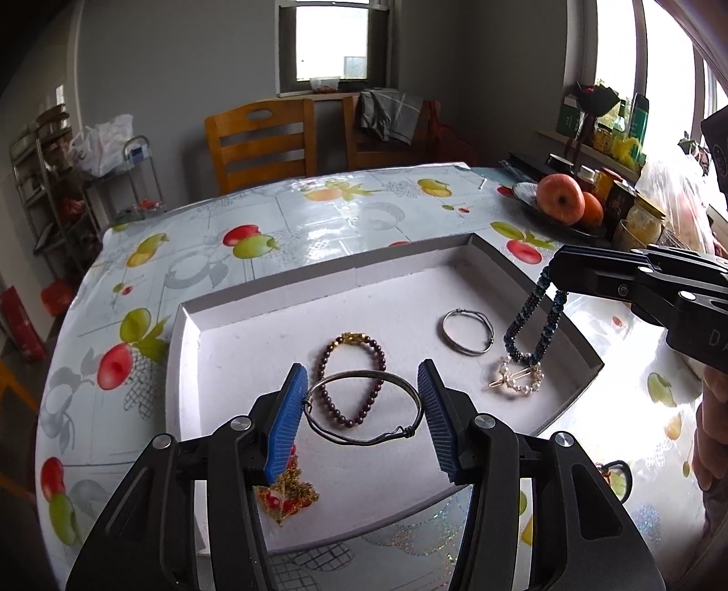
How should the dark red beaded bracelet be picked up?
Grip it gently and lift it slowly so the string of beads isn't strained or snagged.
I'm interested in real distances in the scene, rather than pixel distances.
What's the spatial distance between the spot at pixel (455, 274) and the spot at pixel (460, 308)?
The direct distance between the spot at pixel (455, 274) and the spot at pixel (460, 308) works out to 5.5cm.
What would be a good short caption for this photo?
Grippers handling jewelry over a shallow box
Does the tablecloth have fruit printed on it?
Yes, the tablecloth is printed with fruit.
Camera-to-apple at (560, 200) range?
The camera sees the apple at (560, 200) at a depth of 34.5cm.
